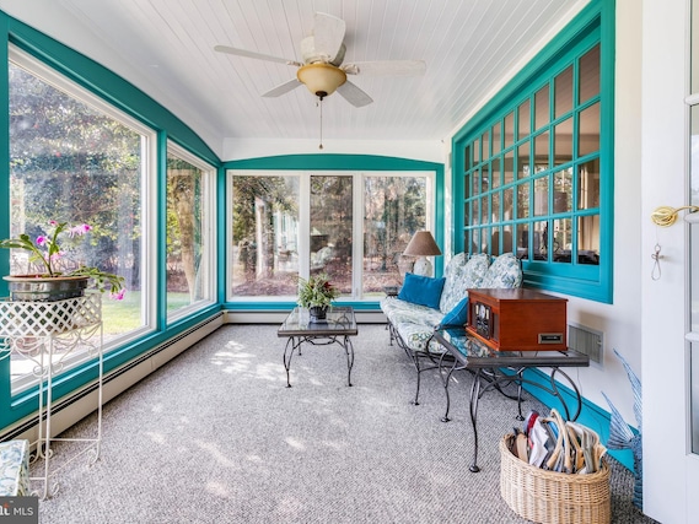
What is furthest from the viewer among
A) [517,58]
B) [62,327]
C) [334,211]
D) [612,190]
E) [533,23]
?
[334,211]

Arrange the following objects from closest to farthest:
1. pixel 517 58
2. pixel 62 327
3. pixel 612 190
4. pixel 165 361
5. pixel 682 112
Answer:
pixel 682 112, pixel 62 327, pixel 612 190, pixel 517 58, pixel 165 361

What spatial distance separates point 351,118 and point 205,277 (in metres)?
2.96

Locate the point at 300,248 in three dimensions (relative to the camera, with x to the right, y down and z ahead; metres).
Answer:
(-0.75, -0.21, 5.06)

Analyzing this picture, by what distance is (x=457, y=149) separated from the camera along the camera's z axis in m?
4.38

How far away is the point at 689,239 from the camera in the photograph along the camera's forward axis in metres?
1.23

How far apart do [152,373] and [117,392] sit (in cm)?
47

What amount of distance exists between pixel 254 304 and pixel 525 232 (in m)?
3.70

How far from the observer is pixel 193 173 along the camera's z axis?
4293 mm

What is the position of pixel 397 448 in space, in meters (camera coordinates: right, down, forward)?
(0.27, 1.05, 1.87)

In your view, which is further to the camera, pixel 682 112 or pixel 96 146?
pixel 96 146

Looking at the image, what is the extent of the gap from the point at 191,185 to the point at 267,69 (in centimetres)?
200

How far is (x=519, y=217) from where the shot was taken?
2.97m

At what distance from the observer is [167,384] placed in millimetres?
2748

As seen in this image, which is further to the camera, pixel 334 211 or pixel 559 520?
pixel 334 211

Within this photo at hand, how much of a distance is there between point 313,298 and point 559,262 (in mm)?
2003

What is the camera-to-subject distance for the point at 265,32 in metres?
2.37

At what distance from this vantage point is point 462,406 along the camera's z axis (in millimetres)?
2395

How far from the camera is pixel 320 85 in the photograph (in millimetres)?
2338

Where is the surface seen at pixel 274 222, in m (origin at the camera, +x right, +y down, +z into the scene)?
(-1.16, -0.61, 5.09)

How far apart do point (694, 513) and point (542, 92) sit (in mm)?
2684

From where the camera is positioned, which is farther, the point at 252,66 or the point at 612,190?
the point at 252,66

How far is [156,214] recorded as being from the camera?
10.4 ft
